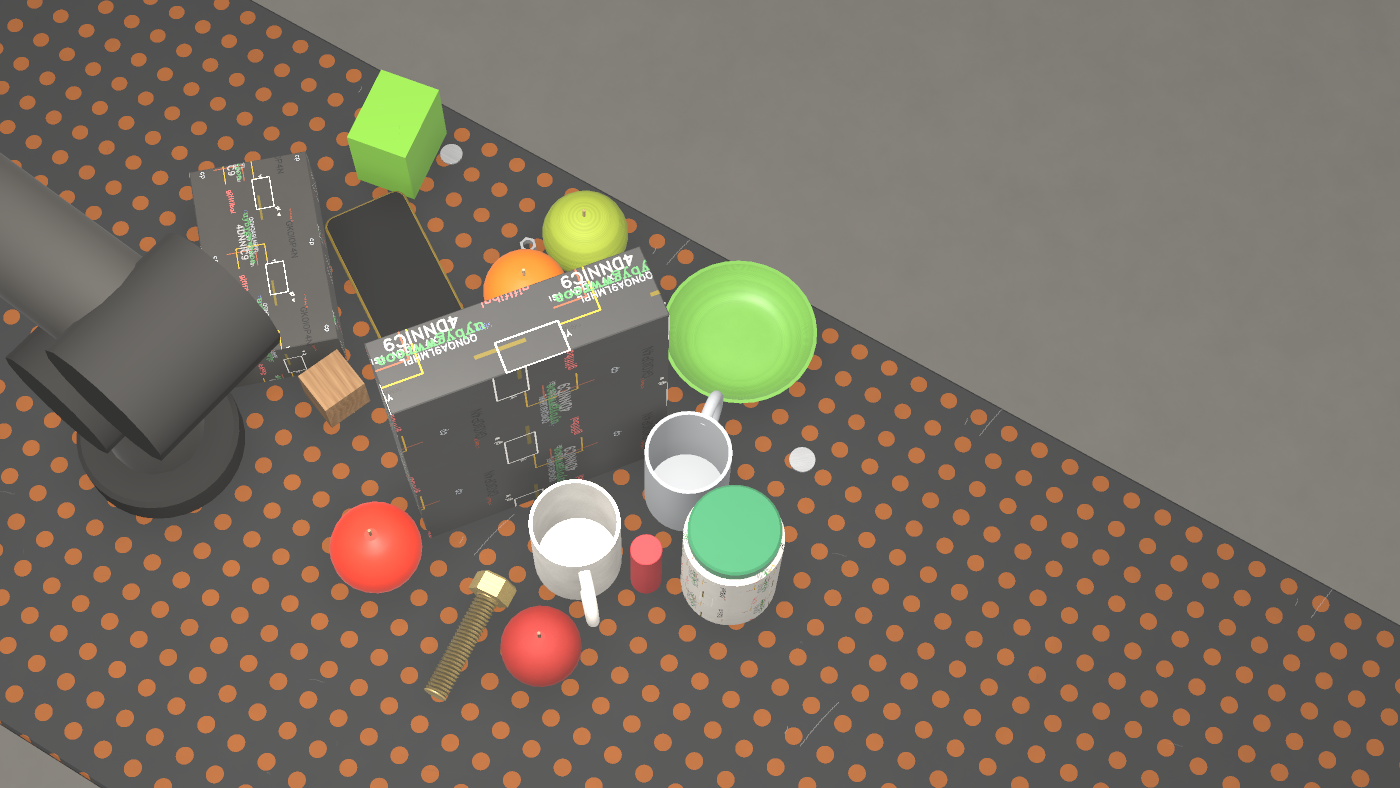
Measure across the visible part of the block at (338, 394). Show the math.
True size ≈ 5.0 cm
Endpoints: (316, 363), (351, 412)
Size in pixels = √((351 − 316)² + (412 − 363)²) = 60 px
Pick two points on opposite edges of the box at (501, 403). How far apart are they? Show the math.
True size ≈ 21.1 cm
Endpoints: (395, 441), (668, 344)
Size in pixels = √((668 − 395)² + (441 − 344)²) = 290 px
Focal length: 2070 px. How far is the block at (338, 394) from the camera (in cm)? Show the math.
Distance from the camera = focal length × true size ÷ size in pixels = 2070 × 5.0 ÷ 60 = 172.5 cm
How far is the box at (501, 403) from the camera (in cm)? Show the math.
Distance from the camera = focal length × true size ÷ size in pixels = 2070 × 21.1 ÷ 290 = 150.6 cm
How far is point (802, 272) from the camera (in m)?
2.631
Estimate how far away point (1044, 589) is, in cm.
170.3
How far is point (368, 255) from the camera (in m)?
1.790
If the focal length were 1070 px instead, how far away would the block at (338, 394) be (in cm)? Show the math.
Distance from the camera = focal length × true size ÷ size in pixels = 1070 × 5.0 ÷ 60 = 89.2 cm
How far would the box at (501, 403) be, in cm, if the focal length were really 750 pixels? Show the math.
Distance from the camera = focal length × true size ÷ size in pixels = 750 × 21.1 ÷ 290 = 54.6 cm
